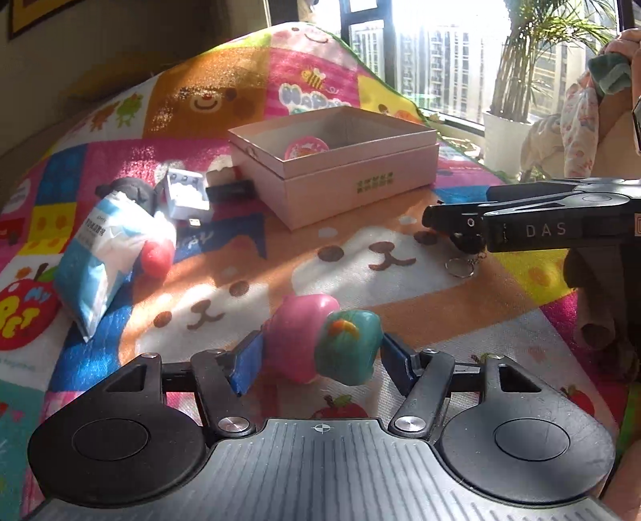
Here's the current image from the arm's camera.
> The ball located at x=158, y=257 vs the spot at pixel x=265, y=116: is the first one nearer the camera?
Yes
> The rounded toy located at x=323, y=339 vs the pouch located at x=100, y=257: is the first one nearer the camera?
Yes
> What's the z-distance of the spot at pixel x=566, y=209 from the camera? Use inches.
3.9 inches
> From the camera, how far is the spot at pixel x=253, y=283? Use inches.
9.0 inches
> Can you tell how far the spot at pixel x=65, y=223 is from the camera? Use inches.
12.4 inches
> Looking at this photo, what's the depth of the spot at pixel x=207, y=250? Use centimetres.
26.6 centimetres
